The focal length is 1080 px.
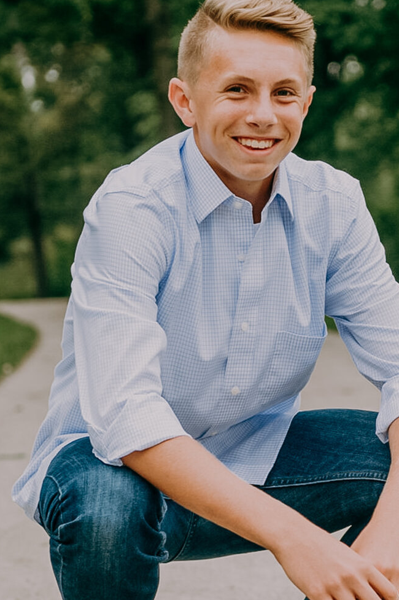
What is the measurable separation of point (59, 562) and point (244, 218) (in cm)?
89

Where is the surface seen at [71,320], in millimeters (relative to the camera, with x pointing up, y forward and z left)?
(-48, 2562, 303)

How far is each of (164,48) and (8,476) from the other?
63.1 ft

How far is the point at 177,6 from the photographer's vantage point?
1771 cm

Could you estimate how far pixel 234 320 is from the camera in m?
2.48

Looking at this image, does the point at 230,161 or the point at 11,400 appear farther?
the point at 11,400

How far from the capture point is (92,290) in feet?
7.72

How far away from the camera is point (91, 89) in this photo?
122ft

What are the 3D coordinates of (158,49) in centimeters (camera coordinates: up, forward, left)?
(547, 2384, 90)

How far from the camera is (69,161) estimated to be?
133ft

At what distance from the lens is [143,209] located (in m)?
2.41

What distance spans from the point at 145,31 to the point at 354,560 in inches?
956

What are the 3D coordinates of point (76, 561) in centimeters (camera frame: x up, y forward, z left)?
(-52, 214, 25)

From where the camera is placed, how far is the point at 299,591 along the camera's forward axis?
12.6 ft

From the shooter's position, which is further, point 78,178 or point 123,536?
point 78,178

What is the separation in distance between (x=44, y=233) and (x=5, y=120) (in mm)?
9431

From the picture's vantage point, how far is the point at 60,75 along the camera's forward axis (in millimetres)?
39608

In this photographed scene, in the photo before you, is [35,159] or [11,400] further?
[35,159]

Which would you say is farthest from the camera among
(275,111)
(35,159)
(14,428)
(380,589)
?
(35,159)

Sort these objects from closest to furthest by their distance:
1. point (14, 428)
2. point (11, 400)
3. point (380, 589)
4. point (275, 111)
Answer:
point (380, 589)
point (275, 111)
point (14, 428)
point (11, 400)

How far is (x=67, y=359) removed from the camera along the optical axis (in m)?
2.56

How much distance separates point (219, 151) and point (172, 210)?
19cm

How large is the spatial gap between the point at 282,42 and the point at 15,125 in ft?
124
